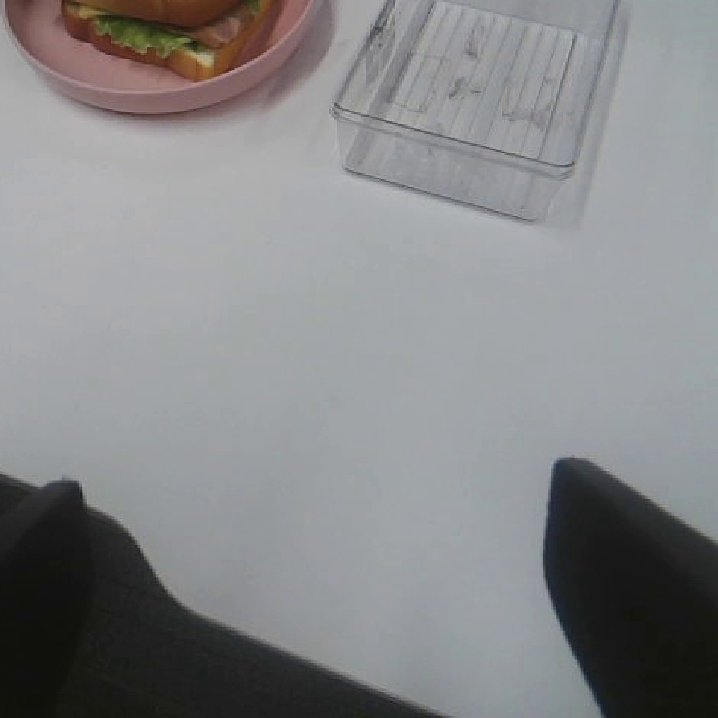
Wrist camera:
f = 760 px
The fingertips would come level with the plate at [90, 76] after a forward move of 41.3 centimeters.
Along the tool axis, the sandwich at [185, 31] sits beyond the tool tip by 40.3 centimeters.
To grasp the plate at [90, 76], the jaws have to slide left.
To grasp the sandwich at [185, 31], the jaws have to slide left.
